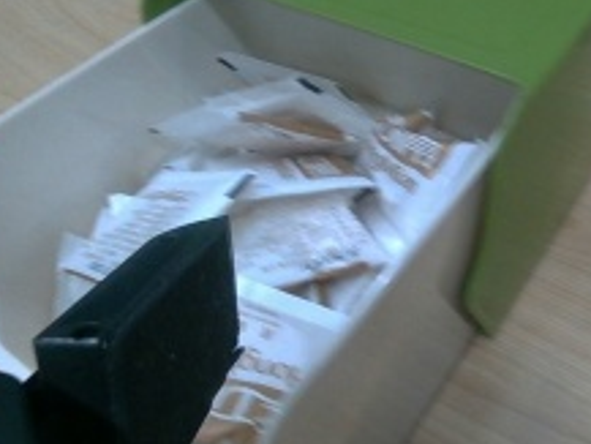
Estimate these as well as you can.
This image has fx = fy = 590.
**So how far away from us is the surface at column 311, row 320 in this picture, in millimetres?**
~165 mm.

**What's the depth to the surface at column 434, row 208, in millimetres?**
~182 mm.

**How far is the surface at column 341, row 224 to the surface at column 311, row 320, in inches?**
~1.3 in.

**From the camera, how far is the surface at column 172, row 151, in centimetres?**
~23.3 cm.

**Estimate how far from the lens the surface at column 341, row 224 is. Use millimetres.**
~184 mm.

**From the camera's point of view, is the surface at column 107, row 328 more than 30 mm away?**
Yes.

